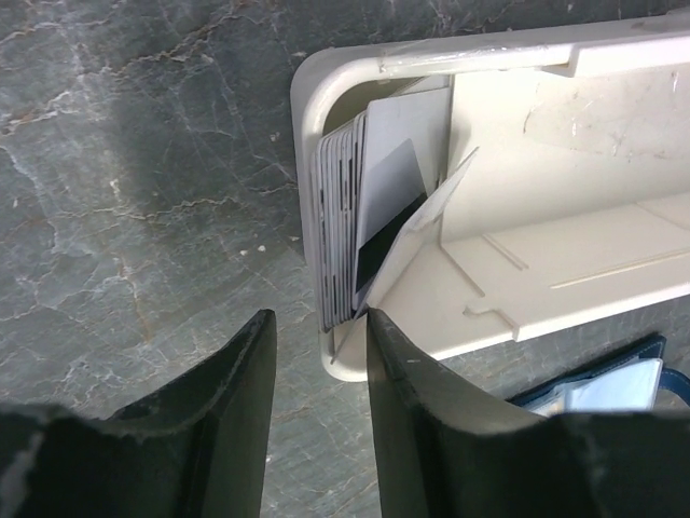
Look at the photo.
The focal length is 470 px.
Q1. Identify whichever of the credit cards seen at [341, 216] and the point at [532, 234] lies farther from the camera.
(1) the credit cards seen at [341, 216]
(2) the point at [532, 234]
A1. (2)

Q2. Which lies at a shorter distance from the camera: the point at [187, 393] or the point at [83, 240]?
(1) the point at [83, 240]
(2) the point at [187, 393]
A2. (2)

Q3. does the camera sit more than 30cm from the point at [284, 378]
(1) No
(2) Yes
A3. (1)

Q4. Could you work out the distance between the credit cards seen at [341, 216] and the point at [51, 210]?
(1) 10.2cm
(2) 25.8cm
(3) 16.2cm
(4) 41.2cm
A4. (1)

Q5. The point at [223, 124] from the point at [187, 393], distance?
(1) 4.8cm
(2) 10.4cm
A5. (2)

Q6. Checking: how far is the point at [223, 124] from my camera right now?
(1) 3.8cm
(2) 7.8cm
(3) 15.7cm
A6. (3)

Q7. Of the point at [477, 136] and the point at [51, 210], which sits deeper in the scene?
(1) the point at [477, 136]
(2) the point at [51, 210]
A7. (1)

